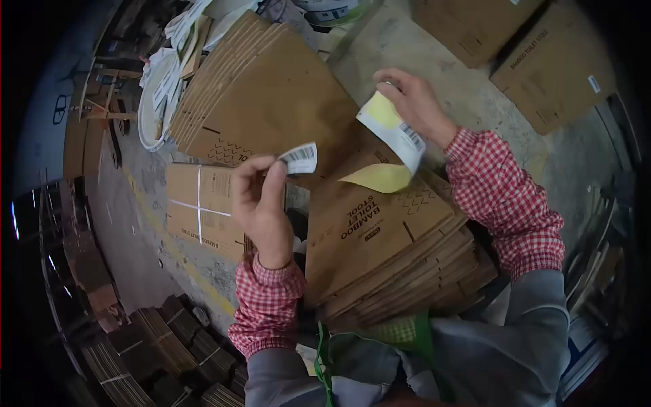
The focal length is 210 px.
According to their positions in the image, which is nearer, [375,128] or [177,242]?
[375,128]

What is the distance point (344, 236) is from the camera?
0.433 metres

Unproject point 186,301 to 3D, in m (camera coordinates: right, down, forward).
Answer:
(-1.093, 0.693, 1.175)

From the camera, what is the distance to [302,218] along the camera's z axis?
81.6 cm

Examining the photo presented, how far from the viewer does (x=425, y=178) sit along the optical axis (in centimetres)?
37.4

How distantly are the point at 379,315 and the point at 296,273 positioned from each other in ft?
0.560

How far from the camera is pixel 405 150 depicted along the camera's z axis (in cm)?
27.0

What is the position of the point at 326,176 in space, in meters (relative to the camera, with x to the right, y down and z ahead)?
(-0.018, -0.125, 0.776)

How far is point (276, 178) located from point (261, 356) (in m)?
0.260

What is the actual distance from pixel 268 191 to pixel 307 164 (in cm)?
5.0

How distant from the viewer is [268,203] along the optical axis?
0.215m

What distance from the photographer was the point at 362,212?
0.444 m

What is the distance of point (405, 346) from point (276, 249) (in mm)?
207

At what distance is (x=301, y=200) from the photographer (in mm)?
819

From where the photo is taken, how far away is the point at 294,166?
228 mm

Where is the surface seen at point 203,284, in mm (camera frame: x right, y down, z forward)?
(-849, 494, 1121)

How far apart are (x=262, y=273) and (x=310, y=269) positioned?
205 millimetres

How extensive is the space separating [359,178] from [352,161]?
321 millimetres

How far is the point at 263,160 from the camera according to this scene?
8.14 inches
